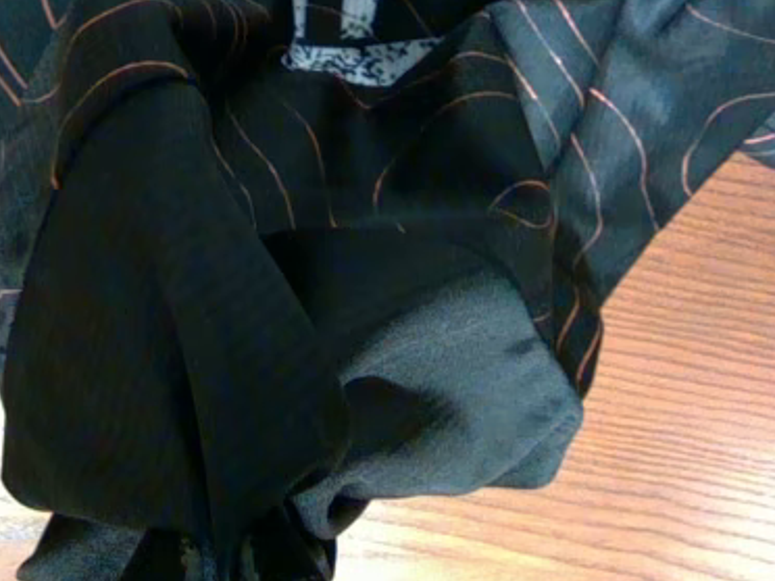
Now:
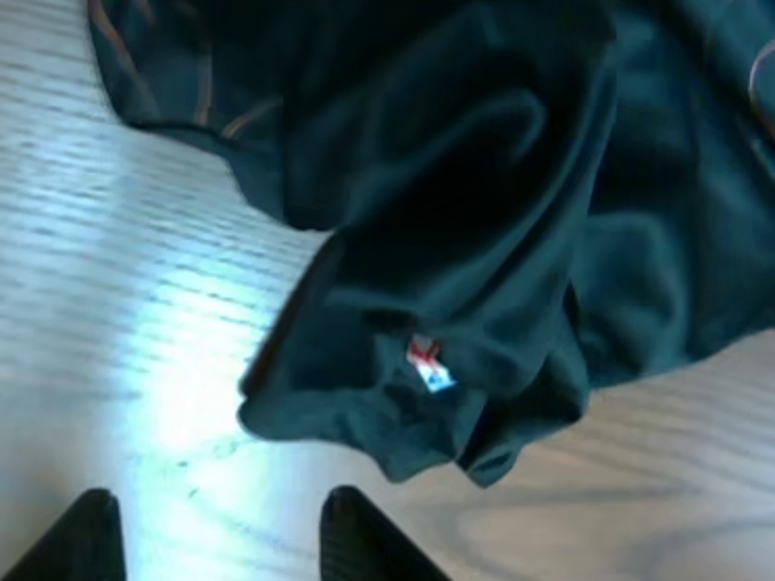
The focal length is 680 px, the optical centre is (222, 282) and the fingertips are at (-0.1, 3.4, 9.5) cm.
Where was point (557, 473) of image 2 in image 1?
[527, 576]
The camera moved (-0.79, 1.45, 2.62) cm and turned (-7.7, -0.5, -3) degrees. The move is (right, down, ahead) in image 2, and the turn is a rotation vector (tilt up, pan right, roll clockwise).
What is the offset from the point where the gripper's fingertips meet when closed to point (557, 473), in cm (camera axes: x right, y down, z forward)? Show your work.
In image 1: (527, 576)
Lens distortion: small
Corrected for the turn = (527, 576) rotated by (7.7, 0.5, 3) degrees = (506, 488)
Shift in x = 506 - 557 = -51 px
Pixels from centre = 506 - 222 = 284 px
Depth = (focal length * move right - pixels from centre * move ahead) / shift = (680 * (-0.79) - 284 * 2.62) / (-51) = (-537.2 - 744.08) / (-51) = -1281.28 / (-51) = 25.1 cm
Right of the camera = (x - centre x) * depth / focal length = (557 - 222) * 25.1 / 680 = 12.4 cm
Down from the camera = (y - centre y) * depth / focal length = (473 - 282) * 25.1 / 680 = 7.1 cm
From the fingertips = (right, down, depth) - fingertips = (12.4, 7.1, 25.1) - (-0.1, 3.4, 9.5) = (12.5, 3.7, 15.6) cm
If I closed now, would that point be between the fingertips? no
